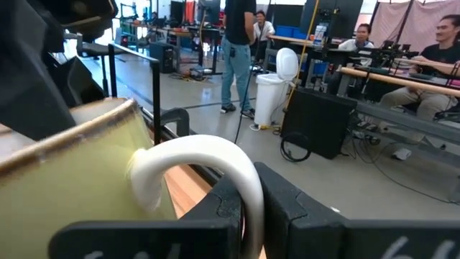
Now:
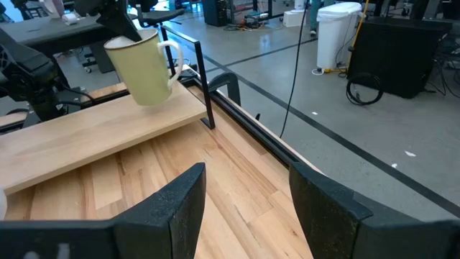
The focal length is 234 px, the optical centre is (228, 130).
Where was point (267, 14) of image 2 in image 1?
[210, 70]
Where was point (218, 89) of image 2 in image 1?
[166, 125]
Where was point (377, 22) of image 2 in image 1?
[306, 92]
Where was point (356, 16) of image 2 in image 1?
[288, 85]
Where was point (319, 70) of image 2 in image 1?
[256, 126]
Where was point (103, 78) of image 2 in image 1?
hidden
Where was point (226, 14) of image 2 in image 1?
[172, 63]
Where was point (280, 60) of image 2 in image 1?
[220, 112]
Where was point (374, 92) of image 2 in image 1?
[304, 151]
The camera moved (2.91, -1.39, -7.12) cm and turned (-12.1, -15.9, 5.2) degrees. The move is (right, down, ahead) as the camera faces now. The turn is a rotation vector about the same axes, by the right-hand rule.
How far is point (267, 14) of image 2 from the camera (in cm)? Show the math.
In image 1: (210, 70)
Lens distortion: small
Corrected for the turn = (210, 70) rotated by (12.1, 15.9, -5.2) degrees = (269, 11)
Shift in y = 11 − 14 = -3 px, too small to triangulate
Depth by eye ≈ 445.5 cm
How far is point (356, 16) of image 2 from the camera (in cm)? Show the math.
In image 1: (288, 85)
Lens distortion: small
Corrected for the turn = (288, 85) rotated by (12.1, 15.9, -5.2) degrees = (365, 11)
Shift in x = 365 − 356 = 9 px, too small to triangulate
Depth by eye ≈ 236.1 cm
